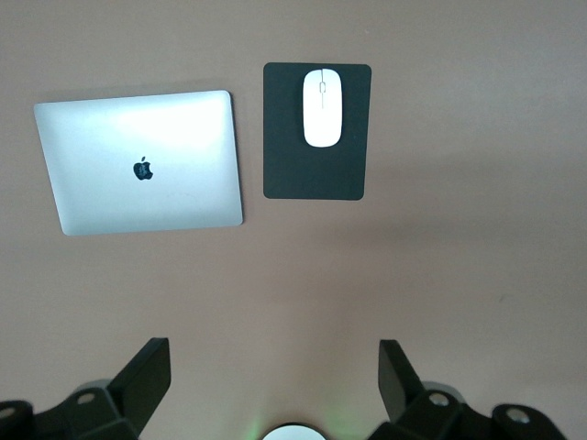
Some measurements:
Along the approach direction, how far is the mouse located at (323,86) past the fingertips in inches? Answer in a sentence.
That'd be 15.0 in.
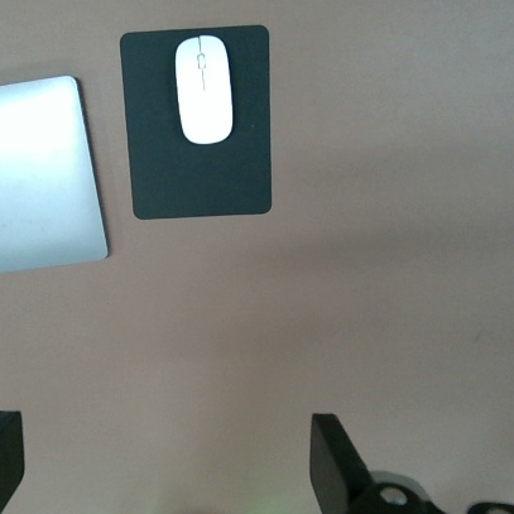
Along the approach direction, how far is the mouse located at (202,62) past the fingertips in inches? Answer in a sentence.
That'd be 14.9 in.
